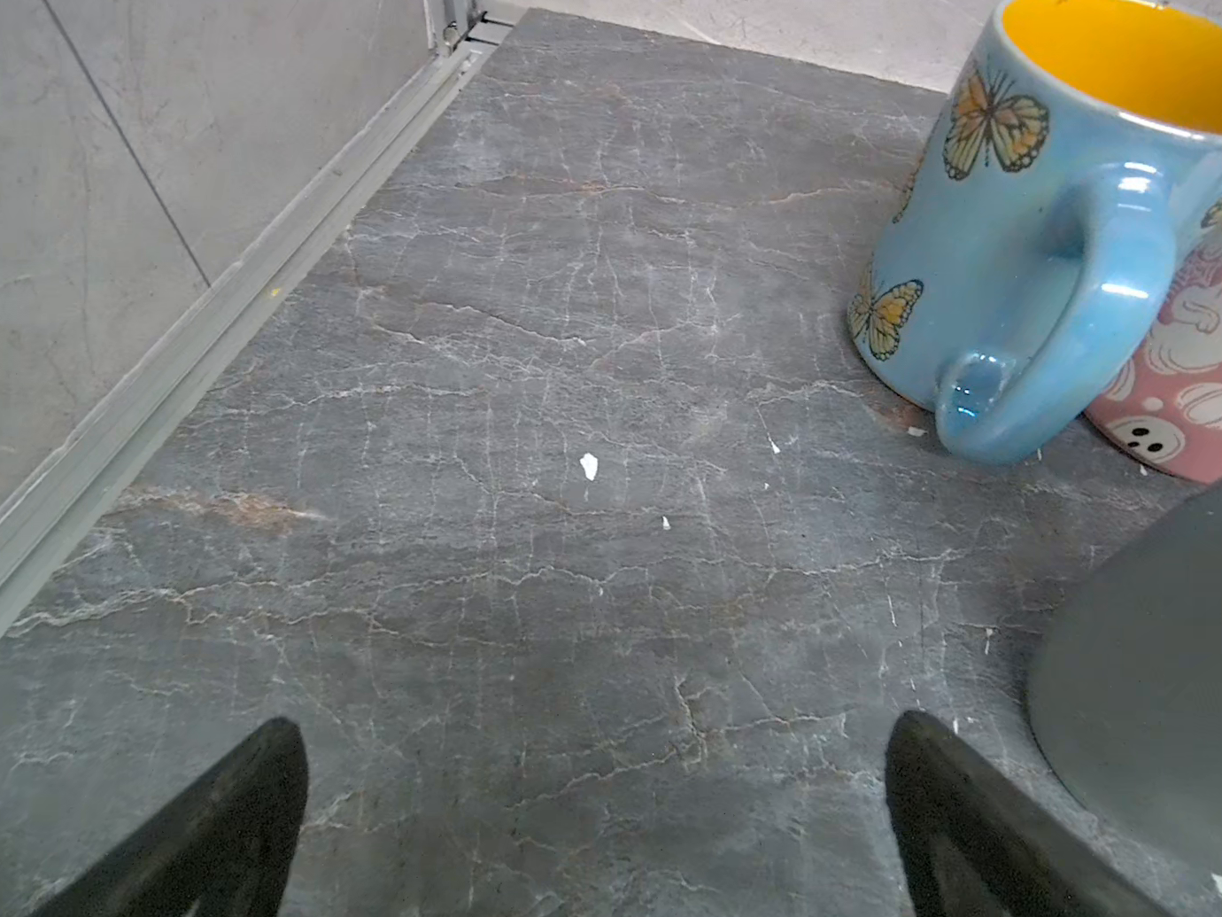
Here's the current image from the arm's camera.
Locate the handle in 3D relative to the camera. Output x, y, z in centimetres, where the axes are x forward, y left, z up.

[16.7, -11.4, 0.1]

pos of the mug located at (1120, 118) relative to cam, x forward, y left, z up, in centimetres

[14.5, -12.8, 6.9]

